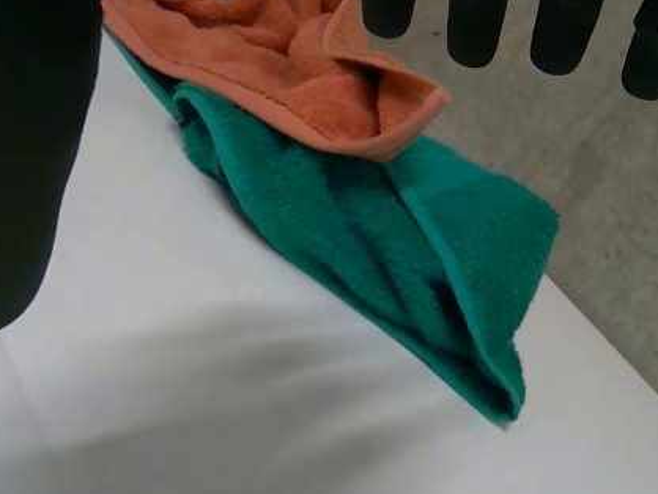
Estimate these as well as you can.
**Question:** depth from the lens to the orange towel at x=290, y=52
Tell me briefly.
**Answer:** Roughly 422 mm.

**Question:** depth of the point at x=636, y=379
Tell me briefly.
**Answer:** Roughly 542 mm.

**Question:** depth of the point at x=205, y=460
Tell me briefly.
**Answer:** Roughly 192 mm.

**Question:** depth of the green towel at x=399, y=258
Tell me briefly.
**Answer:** Roughly 303 mm.

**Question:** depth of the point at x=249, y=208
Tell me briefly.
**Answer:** Roughly 301 mm.

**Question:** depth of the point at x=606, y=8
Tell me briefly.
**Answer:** Roughly 606 mm.

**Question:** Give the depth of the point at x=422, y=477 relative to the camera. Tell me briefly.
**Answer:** The depth is 244 mm.

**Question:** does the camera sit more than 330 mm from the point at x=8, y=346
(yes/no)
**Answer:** no

